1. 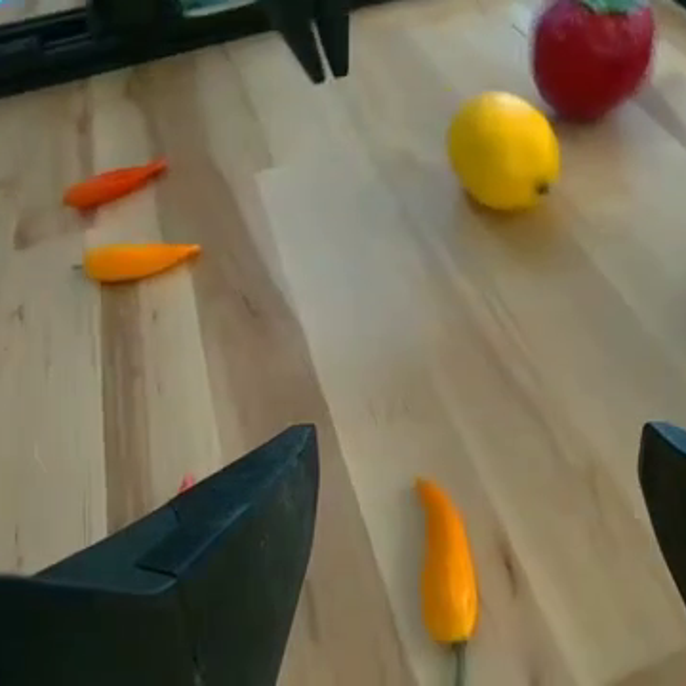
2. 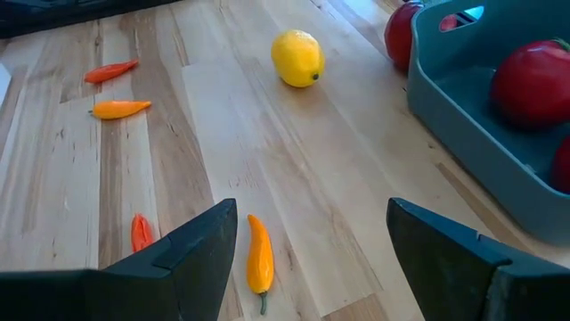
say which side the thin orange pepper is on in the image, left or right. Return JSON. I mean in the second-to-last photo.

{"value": "right"}

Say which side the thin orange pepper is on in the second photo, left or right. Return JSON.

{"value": "left"}

